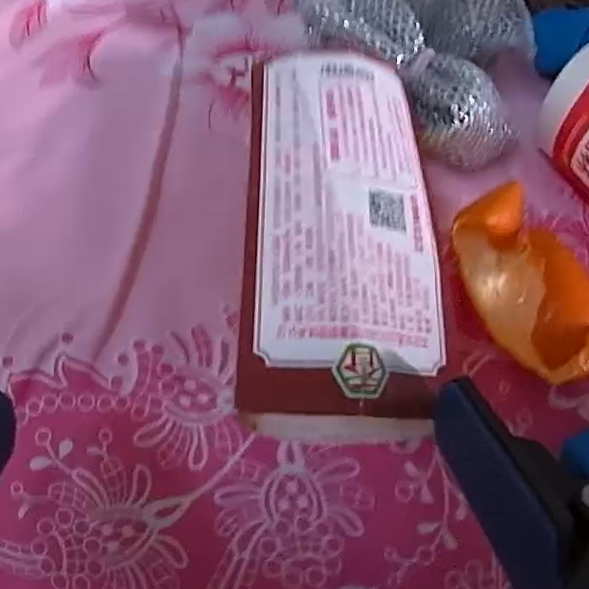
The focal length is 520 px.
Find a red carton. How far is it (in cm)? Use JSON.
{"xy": [338, 244], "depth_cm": 12.8}
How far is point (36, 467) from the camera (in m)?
0.133
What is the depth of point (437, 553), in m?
0.112
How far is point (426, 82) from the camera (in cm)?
17.0
